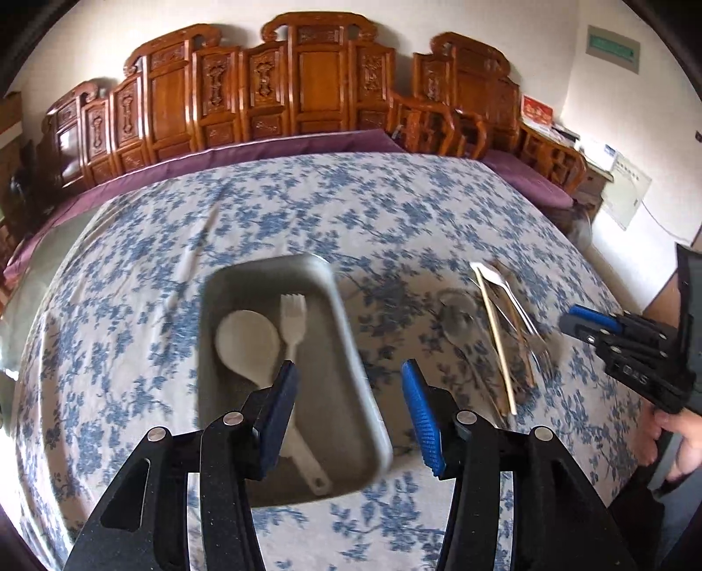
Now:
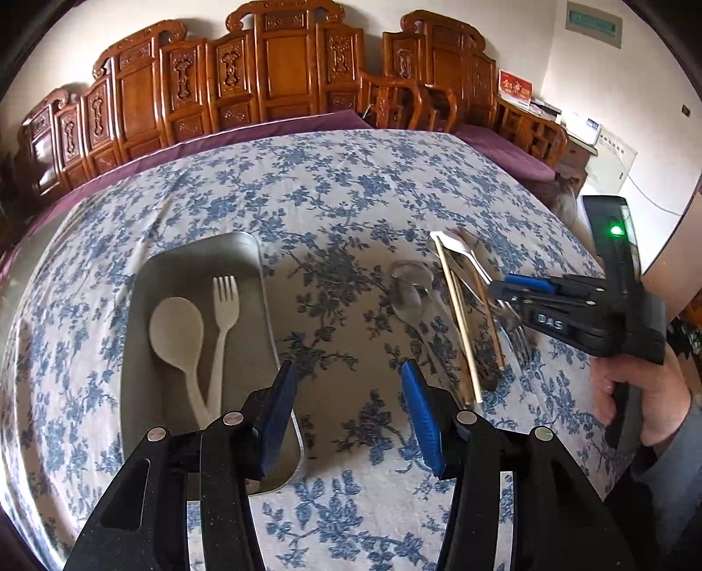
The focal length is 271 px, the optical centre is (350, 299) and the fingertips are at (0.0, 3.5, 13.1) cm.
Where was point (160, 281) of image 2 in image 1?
[225, 293]
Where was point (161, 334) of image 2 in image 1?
[231, 346]
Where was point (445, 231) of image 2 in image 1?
[483, 263]
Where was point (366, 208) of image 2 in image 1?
[412, 236]
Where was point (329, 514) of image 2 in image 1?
[390, 510]
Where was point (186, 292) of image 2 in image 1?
[252, 306]
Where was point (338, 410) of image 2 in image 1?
[399, 419]
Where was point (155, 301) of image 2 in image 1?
[221, 313]
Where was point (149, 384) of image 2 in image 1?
[215, 395]
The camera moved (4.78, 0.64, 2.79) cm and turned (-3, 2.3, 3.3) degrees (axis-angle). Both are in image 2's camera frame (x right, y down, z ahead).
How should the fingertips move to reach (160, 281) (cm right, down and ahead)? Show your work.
In image 1: (225, 293)
Lens distortion: too large to triangulate
Depth ≈ 20.8 cm
Right of the camera ≈ -17.9 cm
Down from the camera ≈ -1.7 cm
Offset = (right, down, depth) - fingertips = (-17.9, -1.7, 20.8) - (0.0, 3.5, 13.1) = (-17.9, -5.2, 7.7) cm
Between the fingers? no
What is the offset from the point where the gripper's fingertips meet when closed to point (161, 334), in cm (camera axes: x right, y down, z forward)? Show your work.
In image 1: (231, 346)
Lens distortion: too large to triangulate
Depth ≈ 18.6 cm
Right of the camera ≈ -16.0 cm
Down from the camera ≈ 2.9 cm
Offset = (right, down, depth) - fingertips = (-16.0, 2.9, 18.6) - (0.0, 3.5, 13.1) = (-16.0, -0.6, 5.5) cm
Between the fingers? no
